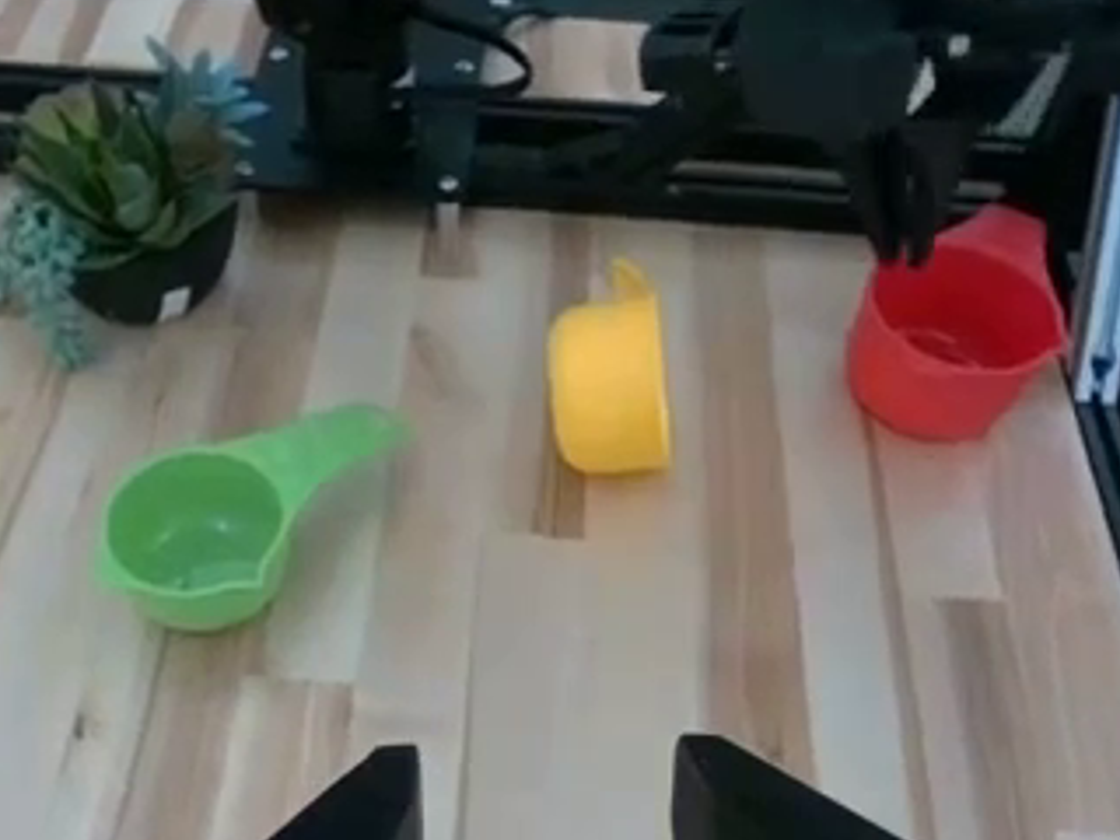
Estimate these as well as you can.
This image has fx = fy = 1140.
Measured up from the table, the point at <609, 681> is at 0.0 centimetres.
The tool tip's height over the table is 29.4 centimetres.
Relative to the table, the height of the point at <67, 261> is 5.9 centimetres.
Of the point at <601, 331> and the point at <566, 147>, the point at <601, 331> is higher.
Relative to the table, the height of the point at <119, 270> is 5.0 centimetres.
